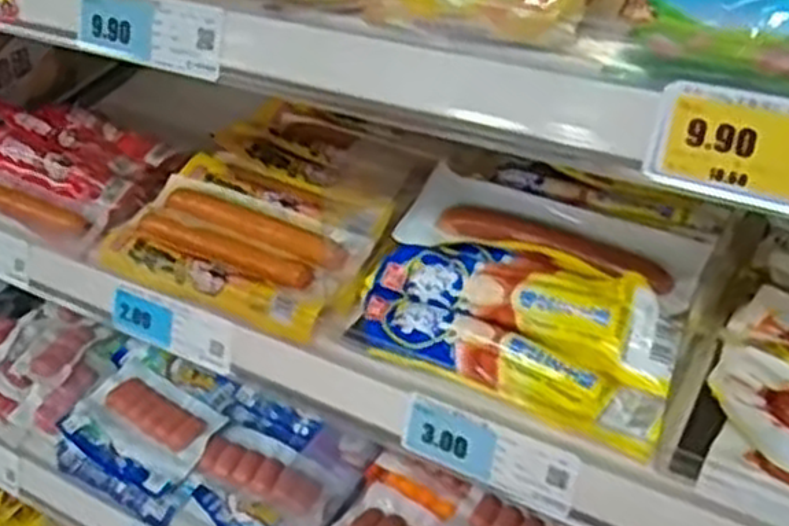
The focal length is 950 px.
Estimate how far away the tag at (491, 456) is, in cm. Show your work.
Opposite edges: (403, 423), (574, 490)
Actual span ≈ 10.4 cm
Span in the image = √((574 − 403)² + (490 − 423)²) = 184 px
Depth = focal length × actual span ÷ span in the image = 950 × 10.4 ÷ 184 = 53.7 cm
